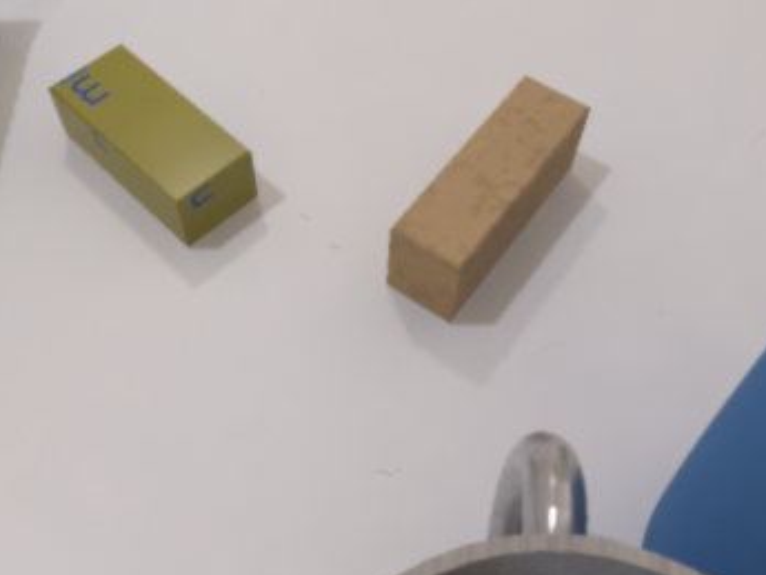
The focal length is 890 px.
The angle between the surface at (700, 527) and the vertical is 2 deg.
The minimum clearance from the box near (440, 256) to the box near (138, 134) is 4.9 centimetres.
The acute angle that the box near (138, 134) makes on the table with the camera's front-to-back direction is 49 deg.
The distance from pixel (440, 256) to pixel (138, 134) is 9.4 centimetres.
